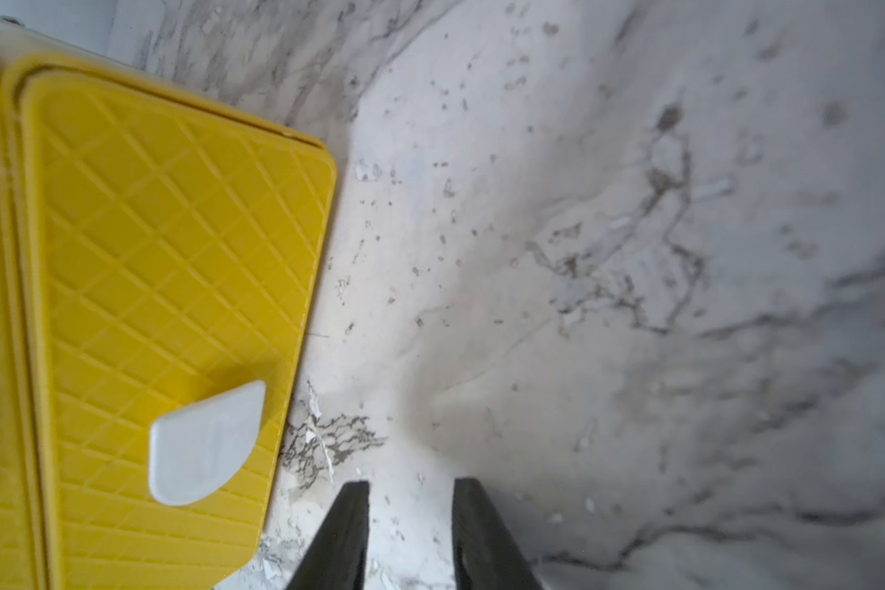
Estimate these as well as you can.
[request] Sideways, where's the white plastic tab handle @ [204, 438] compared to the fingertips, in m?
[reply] Left by 0.062 meters.
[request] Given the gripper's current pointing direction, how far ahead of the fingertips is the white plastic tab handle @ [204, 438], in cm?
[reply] 1.7 centimeters.
